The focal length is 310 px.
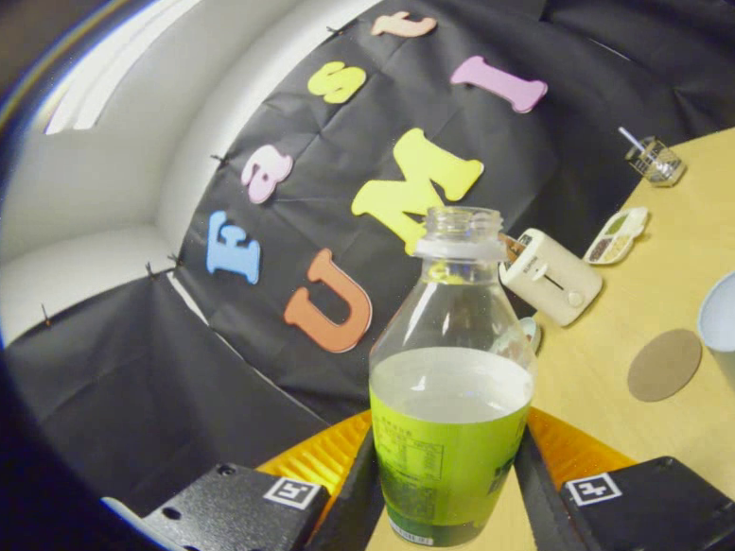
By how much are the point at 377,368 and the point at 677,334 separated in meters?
0.342

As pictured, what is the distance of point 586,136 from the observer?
577 mm

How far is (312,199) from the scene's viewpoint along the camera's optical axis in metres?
0.965

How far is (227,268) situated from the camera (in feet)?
3.790

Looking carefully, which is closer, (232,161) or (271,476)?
(271,476)

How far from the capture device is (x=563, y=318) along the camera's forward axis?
469 mm

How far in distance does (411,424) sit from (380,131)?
946mm

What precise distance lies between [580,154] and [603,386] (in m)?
0.685

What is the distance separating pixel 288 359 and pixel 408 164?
0.834m

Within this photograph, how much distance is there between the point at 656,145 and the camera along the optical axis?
13.48 inches

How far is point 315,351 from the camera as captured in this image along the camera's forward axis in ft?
3.347

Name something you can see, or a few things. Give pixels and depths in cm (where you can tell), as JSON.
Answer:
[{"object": "round brown coaster", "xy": [664, 365], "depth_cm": 18.7}, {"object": "cream toaster", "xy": [551, 276], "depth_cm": 44.5}, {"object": "clear plastic bottle", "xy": [449, 391]}, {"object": "straw-like stick", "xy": [631, 138]}]

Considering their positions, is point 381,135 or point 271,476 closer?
point 271,476

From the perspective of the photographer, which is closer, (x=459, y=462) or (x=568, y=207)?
(x=459, y=462)

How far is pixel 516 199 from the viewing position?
0.697m

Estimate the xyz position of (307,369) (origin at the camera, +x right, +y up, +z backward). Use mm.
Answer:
(-222, -366, -1009)

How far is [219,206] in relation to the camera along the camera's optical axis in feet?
3.747

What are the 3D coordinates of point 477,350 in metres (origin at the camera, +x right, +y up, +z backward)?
(0.033, -0.027, -0.087)
